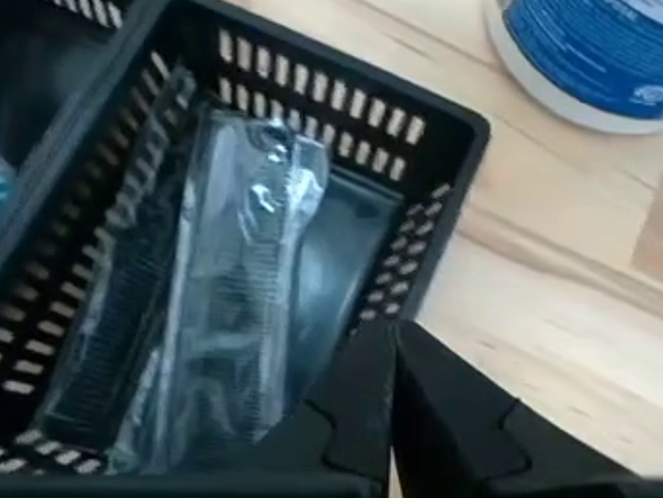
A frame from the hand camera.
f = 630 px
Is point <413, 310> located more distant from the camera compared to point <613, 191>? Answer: nope
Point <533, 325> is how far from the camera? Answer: approximately 23.2 centimetres
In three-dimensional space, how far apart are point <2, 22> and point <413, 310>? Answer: approximately 19.5 centimetres
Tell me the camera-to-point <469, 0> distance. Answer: approximately 26.5 centimetres
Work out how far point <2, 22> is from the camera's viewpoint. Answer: approximately 24.3 centimetres
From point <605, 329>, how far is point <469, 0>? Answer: approximately 14.5 centimetres
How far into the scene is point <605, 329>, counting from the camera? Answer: approximately 23.3 centimetres
